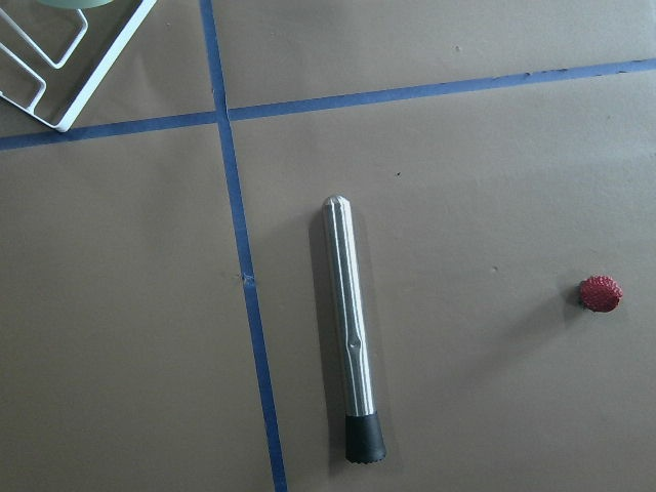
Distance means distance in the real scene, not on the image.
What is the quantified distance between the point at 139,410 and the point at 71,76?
0.266m

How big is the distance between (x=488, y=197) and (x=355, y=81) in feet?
0.490

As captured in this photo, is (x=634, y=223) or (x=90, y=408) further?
(x=634, y=223)

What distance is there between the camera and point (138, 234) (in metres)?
0.374

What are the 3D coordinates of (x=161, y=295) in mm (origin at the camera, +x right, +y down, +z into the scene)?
(-131, 37, 374)

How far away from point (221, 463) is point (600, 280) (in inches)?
13.40

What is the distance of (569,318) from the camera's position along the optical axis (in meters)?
0.410

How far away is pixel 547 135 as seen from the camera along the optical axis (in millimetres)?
415

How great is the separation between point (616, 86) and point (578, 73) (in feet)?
0.123

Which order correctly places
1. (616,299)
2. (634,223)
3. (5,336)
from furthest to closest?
(634,223) > (616,299) > (5,336)

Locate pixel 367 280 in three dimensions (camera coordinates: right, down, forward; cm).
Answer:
(3.2, 2.6, 39.4)

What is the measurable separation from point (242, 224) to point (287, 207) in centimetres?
3.9

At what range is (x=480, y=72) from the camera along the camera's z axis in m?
0.411

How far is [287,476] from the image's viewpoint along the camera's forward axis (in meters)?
0.380

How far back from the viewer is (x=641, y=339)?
417 mm

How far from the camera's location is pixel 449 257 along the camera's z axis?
1.317ft

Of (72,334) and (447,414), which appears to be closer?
(72,334)

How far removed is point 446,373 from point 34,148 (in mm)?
375

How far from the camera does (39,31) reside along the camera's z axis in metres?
0.369

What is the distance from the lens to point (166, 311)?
37.4cm

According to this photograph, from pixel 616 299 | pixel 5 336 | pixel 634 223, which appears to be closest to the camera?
pixel 5 336

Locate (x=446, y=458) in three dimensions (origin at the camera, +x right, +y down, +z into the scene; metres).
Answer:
(0.098, 0.174, 0.395)

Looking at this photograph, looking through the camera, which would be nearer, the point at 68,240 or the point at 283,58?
the point at 68,240
